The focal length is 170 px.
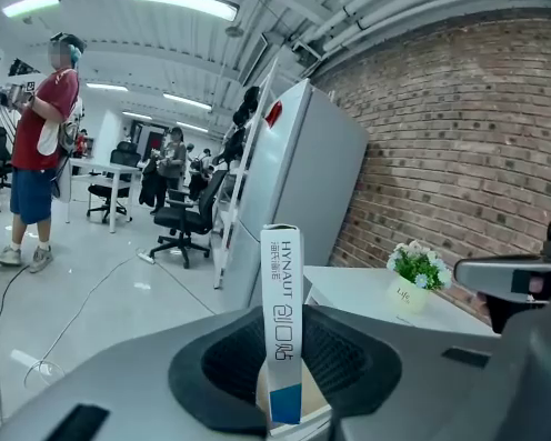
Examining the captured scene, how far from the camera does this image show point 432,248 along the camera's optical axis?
59.3cm

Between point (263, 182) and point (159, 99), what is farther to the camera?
point (159, 99)

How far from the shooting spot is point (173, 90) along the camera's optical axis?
9.545ft

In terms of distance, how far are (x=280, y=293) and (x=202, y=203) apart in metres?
1.760

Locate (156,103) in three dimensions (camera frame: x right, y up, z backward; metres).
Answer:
(-2.841, 2.815, -3.059)

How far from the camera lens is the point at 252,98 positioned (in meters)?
1.283

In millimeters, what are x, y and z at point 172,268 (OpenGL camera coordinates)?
(-973, -446, -1405)

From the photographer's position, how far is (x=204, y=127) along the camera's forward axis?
3.826m

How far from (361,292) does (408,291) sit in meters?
0.134

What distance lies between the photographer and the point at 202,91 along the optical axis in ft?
9.921

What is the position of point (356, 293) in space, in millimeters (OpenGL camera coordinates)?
(227, -206, -420)

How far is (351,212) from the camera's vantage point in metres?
1.068

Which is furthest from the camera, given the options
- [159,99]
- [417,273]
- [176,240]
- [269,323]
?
[159,99]

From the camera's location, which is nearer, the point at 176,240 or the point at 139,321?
the point at 139,321

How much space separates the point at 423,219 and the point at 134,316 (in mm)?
1727

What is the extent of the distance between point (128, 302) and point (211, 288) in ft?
2.190

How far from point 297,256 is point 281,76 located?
1600 mm

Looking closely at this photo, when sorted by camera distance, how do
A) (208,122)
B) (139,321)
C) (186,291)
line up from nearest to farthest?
(139,321) < (186,291) < (208,122)

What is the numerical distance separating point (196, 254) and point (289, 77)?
6.532 ft

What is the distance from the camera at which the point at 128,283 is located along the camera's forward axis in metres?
0.996

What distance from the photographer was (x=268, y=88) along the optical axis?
1104mm

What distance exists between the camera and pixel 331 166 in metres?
0.877

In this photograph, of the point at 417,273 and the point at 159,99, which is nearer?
the point at 417,273
